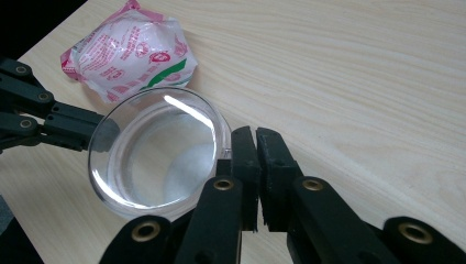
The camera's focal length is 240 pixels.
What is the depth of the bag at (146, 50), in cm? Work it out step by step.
Physical size ≈ 12.3 cm
Endpoints: (96, 91), (179, 25)
Size in pixels = √((179 − 96)² + (91 − 25)²) = 106 px
Distance from the camera = focal length × physical size ÷ size in pixels = 240 × 12.3 ÷ 106 = 27.8 cm
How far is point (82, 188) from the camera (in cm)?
25.1
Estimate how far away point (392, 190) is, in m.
0.187
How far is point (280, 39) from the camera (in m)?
0.288
